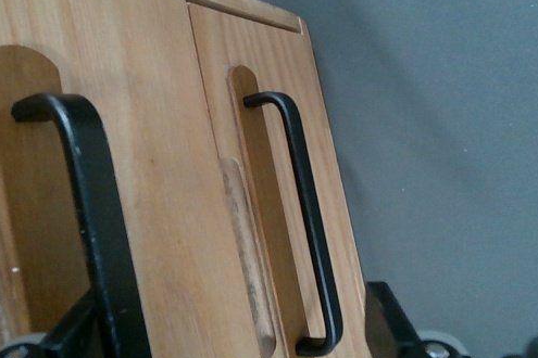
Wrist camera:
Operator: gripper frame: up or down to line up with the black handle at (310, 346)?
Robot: down
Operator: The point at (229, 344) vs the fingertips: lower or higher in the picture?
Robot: lower
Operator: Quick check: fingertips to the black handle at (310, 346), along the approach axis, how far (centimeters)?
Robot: 9.6 cm
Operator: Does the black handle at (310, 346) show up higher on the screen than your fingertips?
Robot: no
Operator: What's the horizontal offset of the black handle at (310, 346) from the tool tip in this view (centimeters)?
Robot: 3.8 cm right
